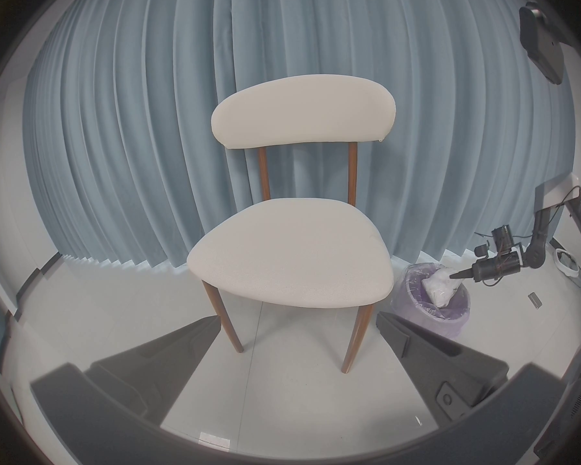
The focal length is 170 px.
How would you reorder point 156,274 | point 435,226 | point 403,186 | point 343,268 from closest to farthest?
1. point 343,268
2. point 403,186
3. point 435,226
4. point 156,274

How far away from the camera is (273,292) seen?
23.8 centimetres

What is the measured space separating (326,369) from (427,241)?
32.98 inches

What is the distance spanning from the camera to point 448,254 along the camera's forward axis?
31.01 inches

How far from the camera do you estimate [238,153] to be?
0.536 meters

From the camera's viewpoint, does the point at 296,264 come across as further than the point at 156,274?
No

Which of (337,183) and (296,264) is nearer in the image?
(296,264)

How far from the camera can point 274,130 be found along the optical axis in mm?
409

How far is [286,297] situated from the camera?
0.766 feet

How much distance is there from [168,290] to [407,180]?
123.8 centimetres

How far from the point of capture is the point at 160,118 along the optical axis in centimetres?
47.0

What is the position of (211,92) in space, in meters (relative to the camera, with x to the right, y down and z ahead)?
(-0.289, -0.506, 0.461)

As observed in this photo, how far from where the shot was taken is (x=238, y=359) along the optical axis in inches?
19.61

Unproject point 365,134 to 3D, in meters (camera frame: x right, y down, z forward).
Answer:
(0.187, -0.247, 0.361)

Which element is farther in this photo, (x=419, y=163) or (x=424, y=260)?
(x=424, y=260)

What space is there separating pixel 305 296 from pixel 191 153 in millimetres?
633

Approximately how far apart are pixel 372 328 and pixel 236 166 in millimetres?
793

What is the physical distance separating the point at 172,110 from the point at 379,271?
843 mm

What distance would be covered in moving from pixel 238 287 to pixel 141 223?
89.4 centimetres

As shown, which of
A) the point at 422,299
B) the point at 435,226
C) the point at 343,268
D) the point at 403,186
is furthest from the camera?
the point at 435,226

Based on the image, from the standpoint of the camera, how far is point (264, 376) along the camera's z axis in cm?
44.9

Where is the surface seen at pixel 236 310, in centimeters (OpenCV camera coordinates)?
(-24.0, 34.3, 67.4)

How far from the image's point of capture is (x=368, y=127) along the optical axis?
344 millimetres
